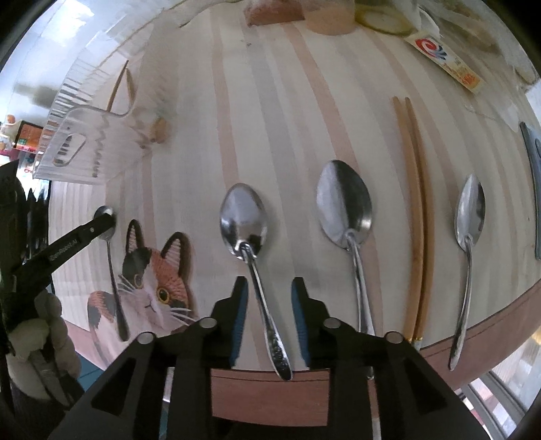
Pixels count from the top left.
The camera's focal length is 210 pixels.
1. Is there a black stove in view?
no
2. Using depth, how far is the surface at (170,152) from the surface at (405,84)? No need to be exact.
Best guess: 217 mm.
3. Find a larger spoon and give the pixel.
(343,203)
4. What's the depth to the surface at (357,209)? No need to be exact.
Its depth is about 117 mm.
